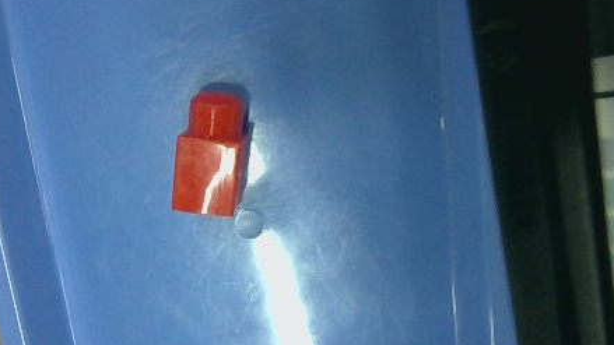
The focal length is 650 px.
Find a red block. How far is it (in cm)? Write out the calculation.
Position in the image: (209, 171)
Opposite edges: (205, 214), (216, 93)
Apparent size = √((216 - 205)² + (214 - 93)²) = 121 px
True size ≈ 5.9 cm
Depth = focal length × true size / apparent size = 650 × 5.9 / 121 = 31.7 cm
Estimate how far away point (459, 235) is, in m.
0.343
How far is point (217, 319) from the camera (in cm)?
35.9
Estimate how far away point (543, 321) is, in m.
0.200
